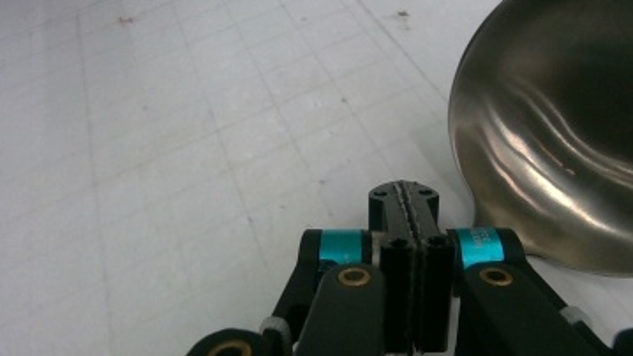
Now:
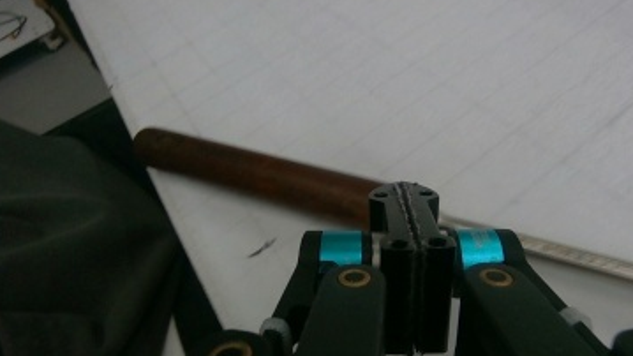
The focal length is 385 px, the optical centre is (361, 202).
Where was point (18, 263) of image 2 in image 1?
out of view
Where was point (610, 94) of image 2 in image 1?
out of view
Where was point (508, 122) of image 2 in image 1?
out of view
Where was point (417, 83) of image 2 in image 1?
out of view
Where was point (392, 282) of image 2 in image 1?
on the gripper
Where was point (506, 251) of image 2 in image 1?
on the gripper
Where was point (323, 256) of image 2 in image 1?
on the gripper
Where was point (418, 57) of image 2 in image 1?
out of view
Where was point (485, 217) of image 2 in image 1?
out of view
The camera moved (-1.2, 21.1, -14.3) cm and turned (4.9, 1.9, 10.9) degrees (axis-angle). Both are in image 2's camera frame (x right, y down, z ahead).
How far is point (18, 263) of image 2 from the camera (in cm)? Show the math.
In image 1: out of view, so can't triangulate
Depth ≈ 15.8 cm
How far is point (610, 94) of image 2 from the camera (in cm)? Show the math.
In image 1: out of view, so can't triangulate
Depth ≈ 13.6 cm
